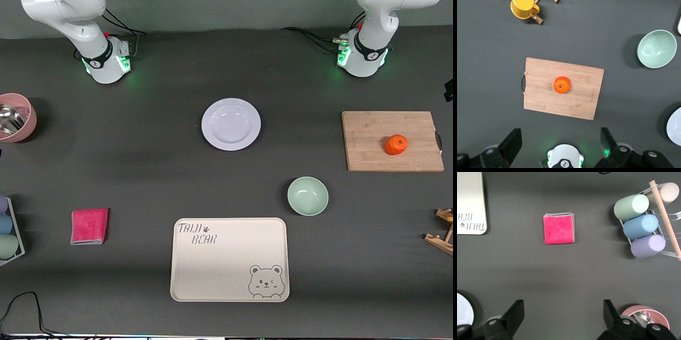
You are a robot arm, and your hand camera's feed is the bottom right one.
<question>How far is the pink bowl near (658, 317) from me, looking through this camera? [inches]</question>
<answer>Looks like 21.8 inches.</answer>
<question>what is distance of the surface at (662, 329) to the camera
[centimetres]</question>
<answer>It's roughly 9.2 centimetres from the lens.</answer>
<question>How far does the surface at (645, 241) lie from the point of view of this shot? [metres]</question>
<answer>Somewhere near 0.424 metres.</answer>
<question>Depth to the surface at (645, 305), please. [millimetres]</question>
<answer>It's roughly 606 millimetres from the lens.</answer>
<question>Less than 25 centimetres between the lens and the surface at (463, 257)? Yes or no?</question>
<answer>no</answer>
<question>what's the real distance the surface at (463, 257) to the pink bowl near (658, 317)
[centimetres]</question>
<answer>About 87.5 centimetres, straight-line.</answer>
